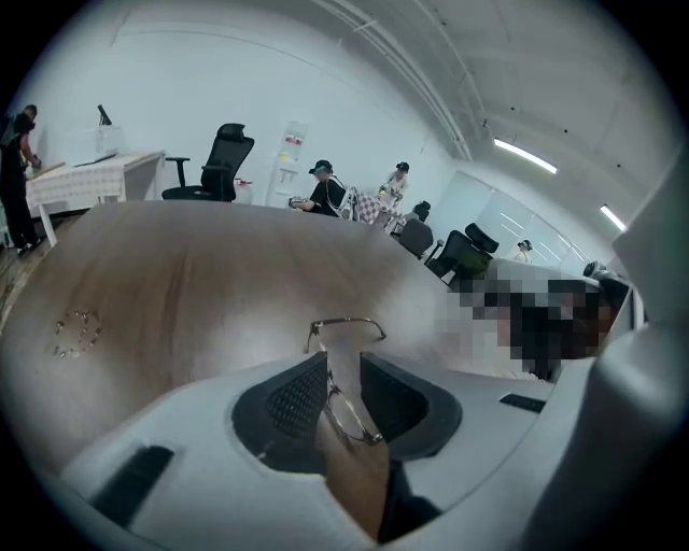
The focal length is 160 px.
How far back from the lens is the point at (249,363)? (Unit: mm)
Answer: 161 millimetres
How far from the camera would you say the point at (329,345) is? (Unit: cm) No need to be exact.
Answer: 23 centimetres
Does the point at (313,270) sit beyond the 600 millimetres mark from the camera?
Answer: No
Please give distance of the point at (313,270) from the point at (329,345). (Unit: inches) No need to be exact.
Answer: 7 inches
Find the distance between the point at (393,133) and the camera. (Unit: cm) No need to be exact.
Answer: 224 centimetres
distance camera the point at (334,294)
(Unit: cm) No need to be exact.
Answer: 32 centimetres
